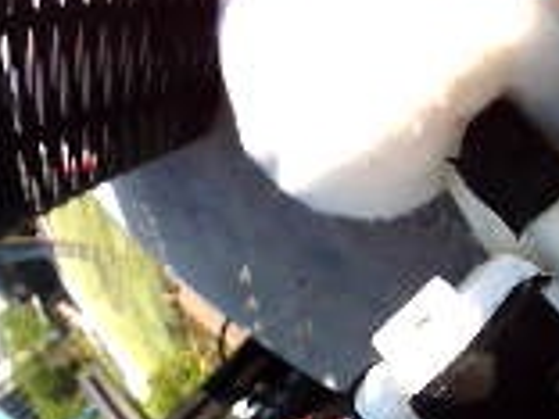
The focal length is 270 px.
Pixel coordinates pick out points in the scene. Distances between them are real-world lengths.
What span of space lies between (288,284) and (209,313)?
1.756 meters

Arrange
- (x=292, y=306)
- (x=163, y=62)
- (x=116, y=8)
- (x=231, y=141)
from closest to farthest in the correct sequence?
(x=116, y=8) < (x=163, y=62) < (x=231, y=141) < (x=292, y=306)

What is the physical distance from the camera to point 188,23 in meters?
0.108

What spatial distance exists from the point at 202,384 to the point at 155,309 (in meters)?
2.593

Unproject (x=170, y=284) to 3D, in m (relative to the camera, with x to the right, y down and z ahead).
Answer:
(-0.833, 0.568, 1.970)

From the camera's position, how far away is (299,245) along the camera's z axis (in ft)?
0.549

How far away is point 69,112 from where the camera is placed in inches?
3.37

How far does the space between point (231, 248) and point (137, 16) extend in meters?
0.173

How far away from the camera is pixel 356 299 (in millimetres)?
157

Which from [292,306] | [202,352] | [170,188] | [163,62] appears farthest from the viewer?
[202,352]

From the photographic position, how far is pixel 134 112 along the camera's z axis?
111 millimetres

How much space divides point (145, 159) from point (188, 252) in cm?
16.3

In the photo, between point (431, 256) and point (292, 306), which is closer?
point (431, 256)

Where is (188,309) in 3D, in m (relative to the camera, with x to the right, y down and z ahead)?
(-0.714, 0.771, 2.000)

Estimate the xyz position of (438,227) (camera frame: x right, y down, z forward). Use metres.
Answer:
(0.069, 0.008, 0.106)

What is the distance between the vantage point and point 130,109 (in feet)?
0.357

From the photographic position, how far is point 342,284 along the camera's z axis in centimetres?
16.0

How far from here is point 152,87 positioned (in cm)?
11.3

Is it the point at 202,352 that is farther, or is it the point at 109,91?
the point at 202,352

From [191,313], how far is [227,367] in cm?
183.8

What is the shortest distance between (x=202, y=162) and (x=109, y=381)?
14.88 inches

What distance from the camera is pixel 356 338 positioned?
0.176 metres

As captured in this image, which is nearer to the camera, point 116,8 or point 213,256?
point 116,8
